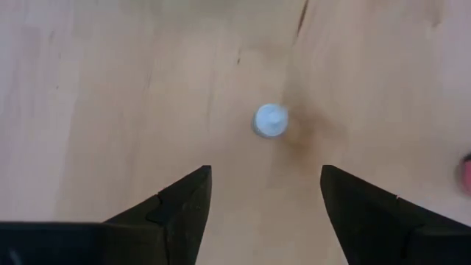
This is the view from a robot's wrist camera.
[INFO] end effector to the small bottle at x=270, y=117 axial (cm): 4
